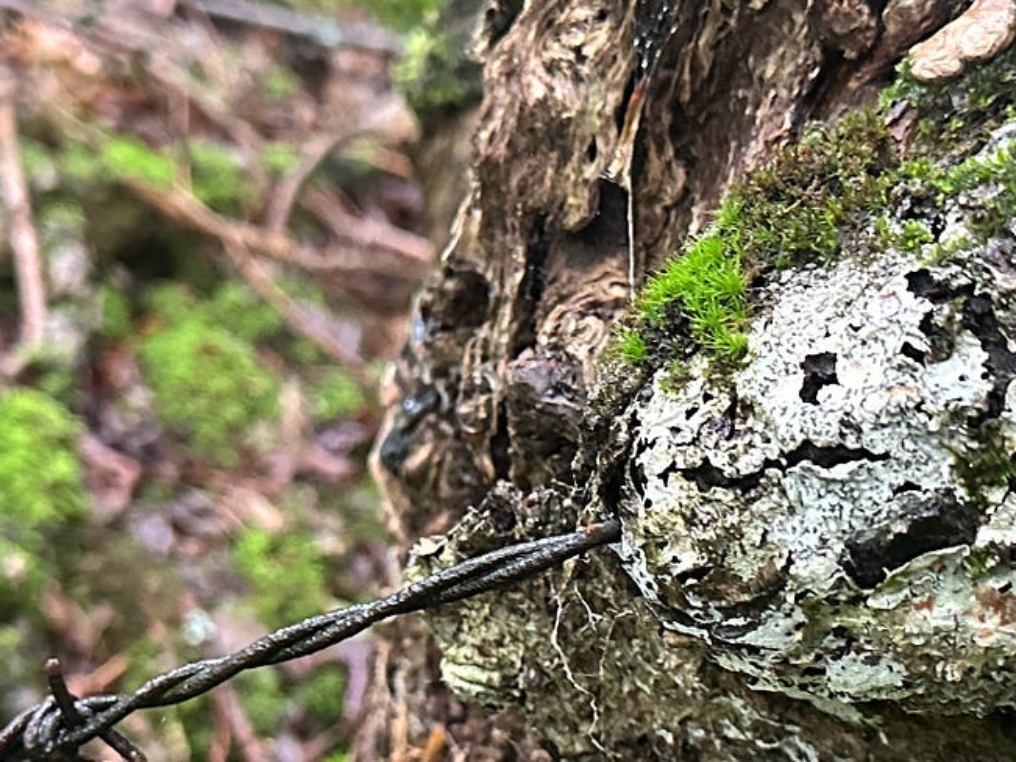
From where this photo was taken, how far away is the lichen patch on bark @ [943, 548]?
A. 30.3 centimeters B. 16.6 centimeters C. 9.1 centimeters D. 55.2 centimeters

A

How far into the scene is the moss clump on bark @ [767, 241], counting from the camera?
A. 61.7 centimeters B. 32.0 centimeters

B

Can you estimate how long the moss clump on bark @ [767, 241] is?
A. 6.9 centimeters B. 3.5 centimeters

A

